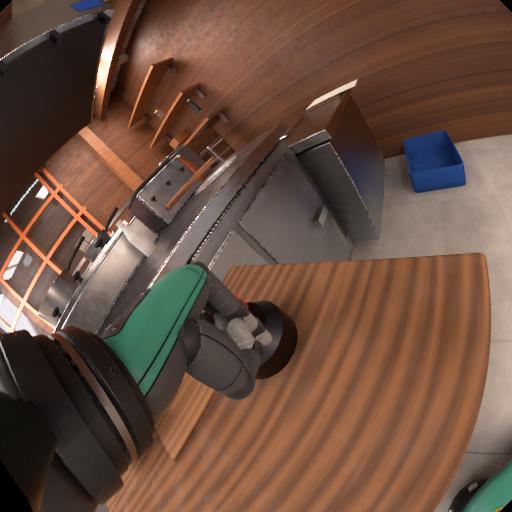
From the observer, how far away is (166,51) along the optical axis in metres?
1.516

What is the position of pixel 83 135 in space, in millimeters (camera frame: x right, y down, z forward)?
(-2402, -1678, 1930)

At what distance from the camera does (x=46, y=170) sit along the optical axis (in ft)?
5.510

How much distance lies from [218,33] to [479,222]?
104.39 inches

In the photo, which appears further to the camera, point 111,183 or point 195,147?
point 111,183

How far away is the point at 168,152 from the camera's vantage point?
9.664ft

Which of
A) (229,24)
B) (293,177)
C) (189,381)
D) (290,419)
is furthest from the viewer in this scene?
(229,24)

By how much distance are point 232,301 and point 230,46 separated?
242.2cm

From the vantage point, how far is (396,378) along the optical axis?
146 mm

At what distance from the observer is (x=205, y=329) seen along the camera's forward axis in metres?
0.094

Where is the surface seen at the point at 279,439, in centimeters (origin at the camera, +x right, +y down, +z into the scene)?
(2.6, 20.4, 17.4)

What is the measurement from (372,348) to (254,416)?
0.165 meters

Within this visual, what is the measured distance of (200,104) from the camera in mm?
2123

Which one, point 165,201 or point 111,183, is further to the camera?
point 111,183

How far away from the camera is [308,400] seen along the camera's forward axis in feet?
0.626

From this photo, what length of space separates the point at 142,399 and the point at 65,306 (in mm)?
976

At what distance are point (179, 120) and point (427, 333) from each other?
10.832 feet

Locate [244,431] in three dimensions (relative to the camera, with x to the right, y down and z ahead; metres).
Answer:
(-0.015, 0.222, 0.205)

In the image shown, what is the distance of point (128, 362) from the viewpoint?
5.9cm

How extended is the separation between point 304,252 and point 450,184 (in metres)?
1.266

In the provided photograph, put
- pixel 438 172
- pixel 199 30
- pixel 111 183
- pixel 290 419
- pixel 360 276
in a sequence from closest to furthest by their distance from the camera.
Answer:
pixel 290 419
pixel 360 276
pixel 438 172
pixel 199 30
pixel 111 183

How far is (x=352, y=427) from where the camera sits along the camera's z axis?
0.141 m

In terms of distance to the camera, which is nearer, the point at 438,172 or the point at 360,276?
the point at 360,276
